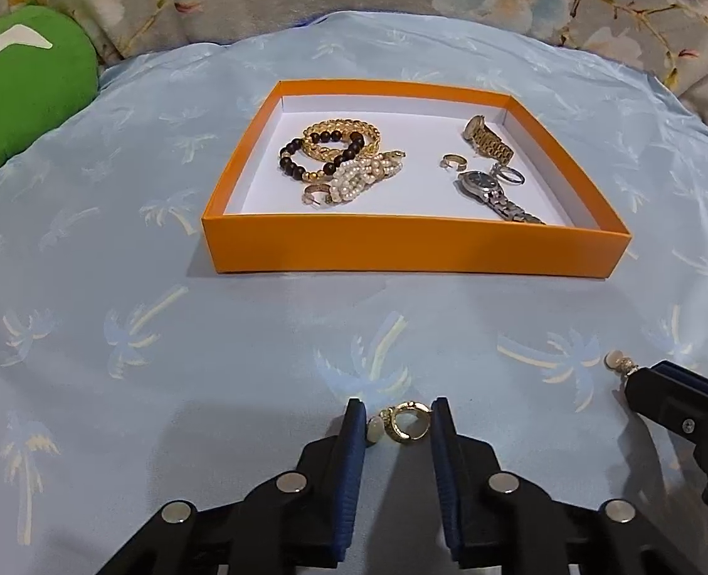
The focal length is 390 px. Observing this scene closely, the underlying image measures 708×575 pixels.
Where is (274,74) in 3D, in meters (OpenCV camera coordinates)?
(-0.090, -0.228, 0.364)

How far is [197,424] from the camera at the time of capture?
125 mm

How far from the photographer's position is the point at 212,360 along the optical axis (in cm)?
14.3

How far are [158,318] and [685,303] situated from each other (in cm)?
28.7

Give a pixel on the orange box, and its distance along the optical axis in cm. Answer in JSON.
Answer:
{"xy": [416, 251], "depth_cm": 16.9}

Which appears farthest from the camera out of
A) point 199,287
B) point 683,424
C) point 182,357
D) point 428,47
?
point 428,47

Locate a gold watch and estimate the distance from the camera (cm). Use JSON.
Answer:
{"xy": [488, 138], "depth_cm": 26.5}

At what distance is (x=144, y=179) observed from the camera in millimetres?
244

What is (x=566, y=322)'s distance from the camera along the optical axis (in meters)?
0.16

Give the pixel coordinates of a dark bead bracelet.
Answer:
(322,153)

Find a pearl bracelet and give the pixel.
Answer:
(359,179)

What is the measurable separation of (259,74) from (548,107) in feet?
1.03

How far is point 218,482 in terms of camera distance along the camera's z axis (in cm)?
11.1

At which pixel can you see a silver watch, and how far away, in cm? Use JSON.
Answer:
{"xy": [488, 191], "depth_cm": 22.0}

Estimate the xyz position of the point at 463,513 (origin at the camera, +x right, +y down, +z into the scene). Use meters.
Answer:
(0.022, 0.047, 0.068)

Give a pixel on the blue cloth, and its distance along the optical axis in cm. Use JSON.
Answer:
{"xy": [146, 342], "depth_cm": 14.9}

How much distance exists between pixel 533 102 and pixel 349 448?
1.348ft

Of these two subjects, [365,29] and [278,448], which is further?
[365,29]

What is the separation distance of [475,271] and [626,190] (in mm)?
200

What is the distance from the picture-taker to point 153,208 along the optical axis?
0.22 meters

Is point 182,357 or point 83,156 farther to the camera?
point 83,156

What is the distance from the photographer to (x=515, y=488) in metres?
0.07

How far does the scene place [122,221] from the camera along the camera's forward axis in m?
0.21
